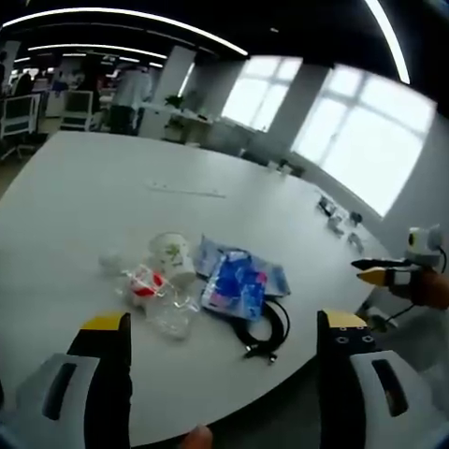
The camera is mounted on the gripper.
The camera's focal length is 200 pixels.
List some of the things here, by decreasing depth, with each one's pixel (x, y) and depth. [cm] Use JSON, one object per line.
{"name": "green potted plant", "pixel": [176, 101], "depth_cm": 307.5}
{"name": "office chair", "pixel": [77, 115], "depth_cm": 172.9}
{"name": "blue plastic packet", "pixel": [234, 287], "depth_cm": 33.6}
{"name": "white paper cup", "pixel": [170, 251], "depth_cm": 31.8}
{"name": "clear plastic bag", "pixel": [170, 310], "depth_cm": 28.0}
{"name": "black coiled cable", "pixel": [255, 347], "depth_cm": 27.2}

